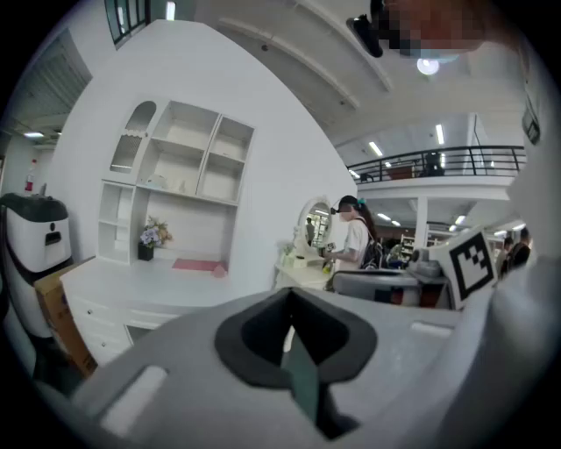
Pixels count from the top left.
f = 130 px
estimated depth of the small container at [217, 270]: 827 mm
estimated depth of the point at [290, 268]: 1322 mm
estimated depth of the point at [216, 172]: 1009 mm
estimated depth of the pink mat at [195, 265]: 882 mm
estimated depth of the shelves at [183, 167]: 862 mm
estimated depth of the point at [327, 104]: 3183 mm
